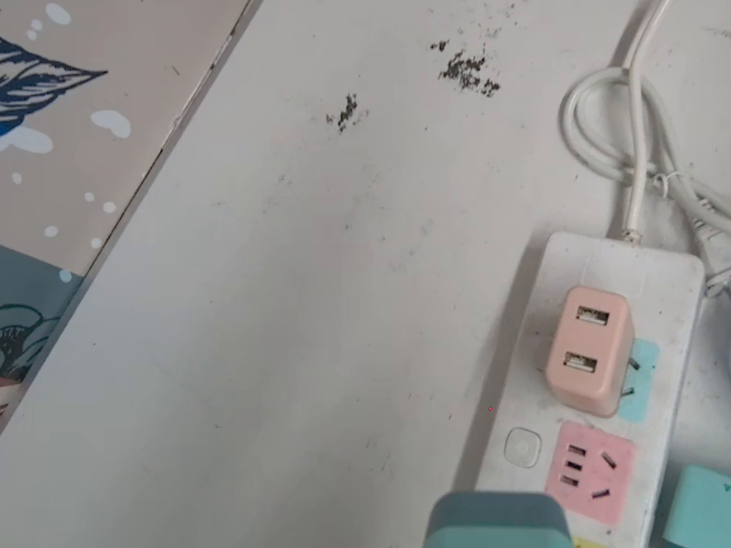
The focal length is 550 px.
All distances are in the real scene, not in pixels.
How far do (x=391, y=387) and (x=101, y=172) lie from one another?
1.043 ft

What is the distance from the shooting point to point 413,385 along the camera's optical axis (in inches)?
12.49

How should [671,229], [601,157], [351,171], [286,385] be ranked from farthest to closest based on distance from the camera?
[351,171] > [286,385] > [601,157] > [671,229]

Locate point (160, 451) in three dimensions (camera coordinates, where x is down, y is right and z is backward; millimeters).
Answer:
(105, -123, -394)

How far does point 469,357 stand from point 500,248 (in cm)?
6.3

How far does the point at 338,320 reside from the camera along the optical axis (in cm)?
35.8

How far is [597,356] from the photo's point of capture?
0.647 feet

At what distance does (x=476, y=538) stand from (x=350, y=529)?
238mm

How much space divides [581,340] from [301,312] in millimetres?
210

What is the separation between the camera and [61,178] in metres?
0.49

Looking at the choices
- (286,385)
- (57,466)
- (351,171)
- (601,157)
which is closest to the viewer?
(601,157)

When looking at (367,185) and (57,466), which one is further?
(57,466)

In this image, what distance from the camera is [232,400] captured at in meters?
0.38

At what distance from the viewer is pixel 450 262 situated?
33.1 centimetres

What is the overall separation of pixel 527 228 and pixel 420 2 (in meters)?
0.20

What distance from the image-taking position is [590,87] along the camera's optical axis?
0.31 m

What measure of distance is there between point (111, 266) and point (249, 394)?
0.17 meters

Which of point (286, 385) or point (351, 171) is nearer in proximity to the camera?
point (286, 385)

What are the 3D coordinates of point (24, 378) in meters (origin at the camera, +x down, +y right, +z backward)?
(0.078, -0.259, -0.517)

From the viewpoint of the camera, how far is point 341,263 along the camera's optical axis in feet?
1.22

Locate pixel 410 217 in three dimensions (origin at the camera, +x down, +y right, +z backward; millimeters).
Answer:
(-33, 31, -356)

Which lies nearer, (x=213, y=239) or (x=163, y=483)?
(x=163, y=483)

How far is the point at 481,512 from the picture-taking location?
0.314 feet
